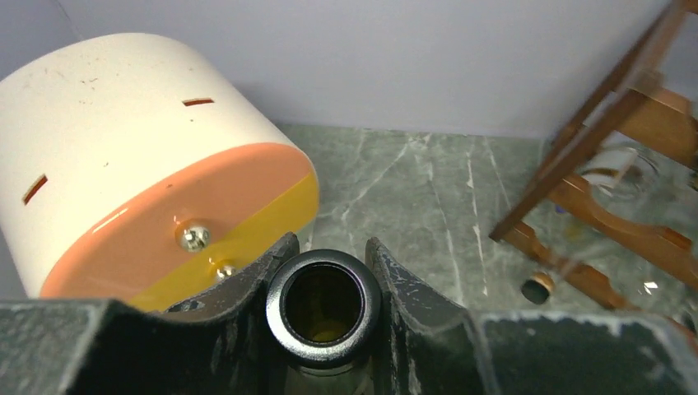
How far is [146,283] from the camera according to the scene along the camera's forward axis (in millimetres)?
249

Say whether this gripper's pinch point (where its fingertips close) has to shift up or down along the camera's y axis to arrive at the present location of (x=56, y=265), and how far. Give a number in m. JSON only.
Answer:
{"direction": "down", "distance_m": 0.020}

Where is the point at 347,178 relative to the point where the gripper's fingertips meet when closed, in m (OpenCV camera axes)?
(0.006, -0.049, 0.364)

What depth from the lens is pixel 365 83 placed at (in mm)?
491

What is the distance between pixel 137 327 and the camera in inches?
1.35

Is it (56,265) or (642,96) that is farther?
(642,96)

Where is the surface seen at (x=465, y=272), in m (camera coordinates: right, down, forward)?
(0.149, 0.092, 0.449)

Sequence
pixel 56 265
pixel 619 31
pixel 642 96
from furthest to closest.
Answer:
1. pixel 619 31
2. pixel 642 96
3. pixel 56 265

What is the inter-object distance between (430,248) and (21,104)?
422 mm

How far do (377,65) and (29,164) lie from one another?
37.6 cm

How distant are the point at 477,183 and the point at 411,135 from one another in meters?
0.123

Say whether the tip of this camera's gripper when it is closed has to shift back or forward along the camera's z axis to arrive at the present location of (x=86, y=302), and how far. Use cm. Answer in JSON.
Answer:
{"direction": "back", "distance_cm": 11.4}

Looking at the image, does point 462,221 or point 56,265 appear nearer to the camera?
point 56,265

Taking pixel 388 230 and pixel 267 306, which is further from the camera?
pixel 388 230

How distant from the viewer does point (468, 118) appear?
0.534 metres

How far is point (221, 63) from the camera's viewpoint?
1.576 ft

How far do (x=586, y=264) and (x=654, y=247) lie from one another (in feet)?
0.350

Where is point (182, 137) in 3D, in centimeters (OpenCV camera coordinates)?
(-10.8, -4.0, 23.0)

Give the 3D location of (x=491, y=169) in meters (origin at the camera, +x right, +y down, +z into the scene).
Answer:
(0.214, -0.046, 0.527)

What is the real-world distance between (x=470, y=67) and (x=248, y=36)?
286 mm

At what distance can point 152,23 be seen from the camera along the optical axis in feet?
1.431

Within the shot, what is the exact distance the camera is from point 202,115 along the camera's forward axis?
0.816ft

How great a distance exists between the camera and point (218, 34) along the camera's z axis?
443mm

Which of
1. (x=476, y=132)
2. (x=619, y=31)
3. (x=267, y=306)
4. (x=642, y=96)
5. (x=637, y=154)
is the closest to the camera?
(x=267, y=306)

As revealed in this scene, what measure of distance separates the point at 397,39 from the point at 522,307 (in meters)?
0.362

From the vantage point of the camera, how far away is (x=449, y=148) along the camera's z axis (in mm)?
543

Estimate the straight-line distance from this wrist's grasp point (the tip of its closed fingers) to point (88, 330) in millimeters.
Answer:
118
